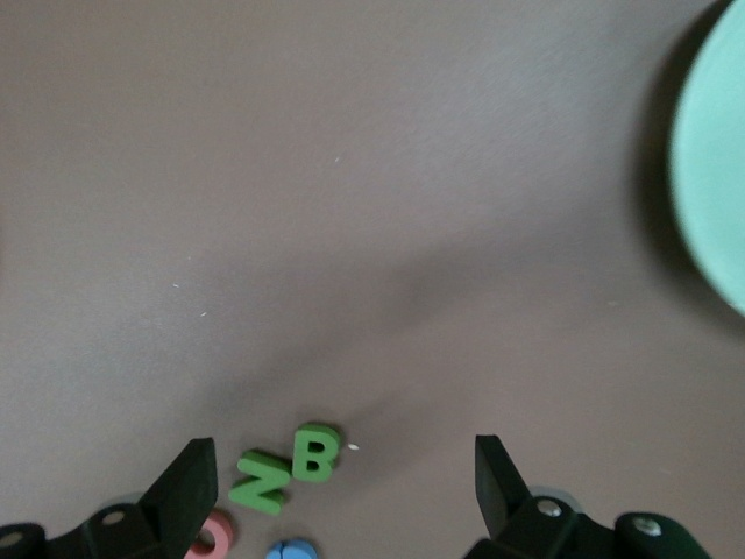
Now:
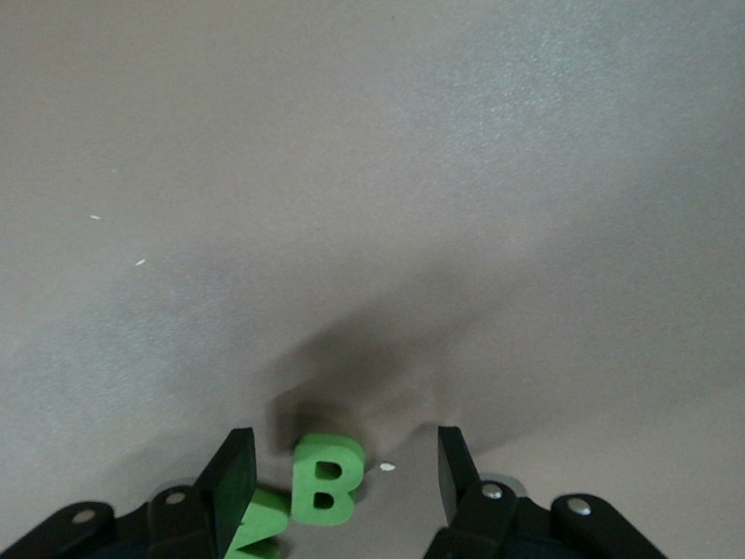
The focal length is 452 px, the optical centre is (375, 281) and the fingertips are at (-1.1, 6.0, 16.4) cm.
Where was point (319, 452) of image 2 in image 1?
[310, 435]
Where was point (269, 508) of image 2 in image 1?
[277, 469]
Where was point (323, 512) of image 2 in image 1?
[312, 474]
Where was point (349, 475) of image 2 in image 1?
[329, 451]
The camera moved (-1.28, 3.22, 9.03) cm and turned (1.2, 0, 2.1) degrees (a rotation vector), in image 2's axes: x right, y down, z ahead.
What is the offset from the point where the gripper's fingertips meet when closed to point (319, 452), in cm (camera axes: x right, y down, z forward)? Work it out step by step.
In image 1: (310, 435)
Lens distortion: small
Corrected for the turn = (310, 435) rotated by (-1.2, 0, -2.1) degrees = (315, 448)
Disparity in x = 315 - 319 = -4 px, too small to triangulate
Depth ≈ 15.1 cm
Right of the camera = (x - centre x) · depth / focal length = (319 - 375) · 15.1 / 452 = -1.9 cm
Down from the camera = (y - centre y) · depth / focal length = (452 - 281) · 15.1 / 452 = 5.7 cm
Offset = (right, down, depth) - fingertips = (-1.9, 5.7, 15.1) - (-1.1, 6.0, 16.4) = (-0.8, -0.3, -1.3) cm
Would closing now pinch that exact spot? yes
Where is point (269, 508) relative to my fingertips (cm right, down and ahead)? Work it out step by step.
In image 1: (277, 469)
Lens distortion: small
Corrected for the turn = (277, 469) rotated by (-1.2, 0, -2.1) degrees = (283, 484)
Disparity in y = 484 - 508 = -24 px
Pixels from centre = 484 - 281 = 203 px
Depth = (focal length · move down - pixels from centre · move ahead) / disparity = (452 · 3.22 - 203 · 9.03) / (-24) = (1455.44 - 1833.09) / (-24) = -377.65 / (-24) = 15.7 cm
Right of the camera = (x - centre x) · depth / focal length = (269 - 375) · 15.7 / 452 = -3.7 cm
Down from the camera = (y - centre y) · depth / focal length = (508 - 281) · 15.7 / 452 = 7.9 cm
Offset = (right, down, depth) - fingertips = (-3.7, 7.9, 15.7) - (-1.1, 6.0, 16.4) = (-2.6, 1.9, -0.7) cm
Would closing now pinch that exact spot? maybe
